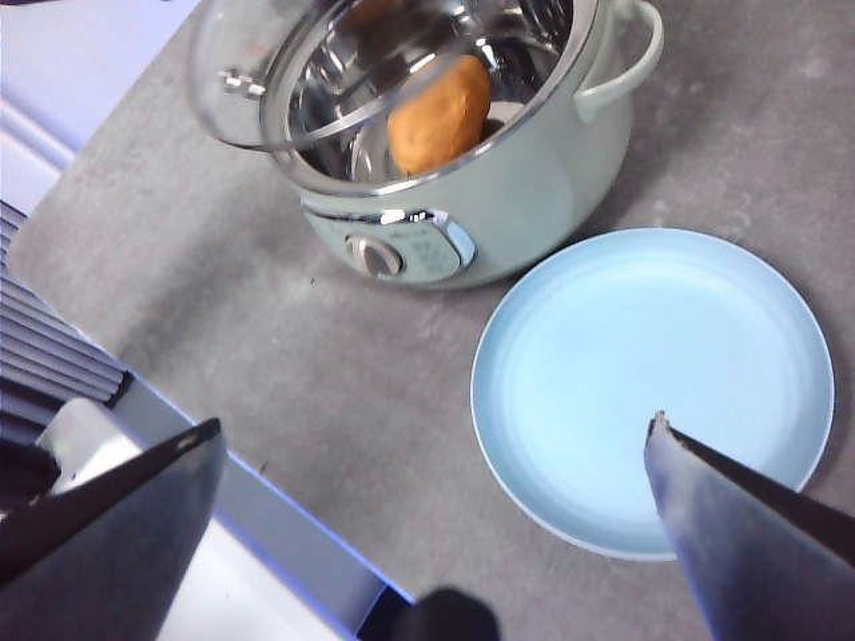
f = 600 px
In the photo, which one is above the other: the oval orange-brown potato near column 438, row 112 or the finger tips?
The oval orange-brown potato near column 438, row 112.
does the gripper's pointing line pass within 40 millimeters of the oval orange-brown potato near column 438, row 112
Nope.
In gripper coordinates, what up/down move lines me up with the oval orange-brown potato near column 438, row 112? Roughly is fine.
6 centimeters up.
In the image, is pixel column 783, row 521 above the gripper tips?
Nope.
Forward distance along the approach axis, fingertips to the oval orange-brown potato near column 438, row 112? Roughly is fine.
About 31 centimeters.
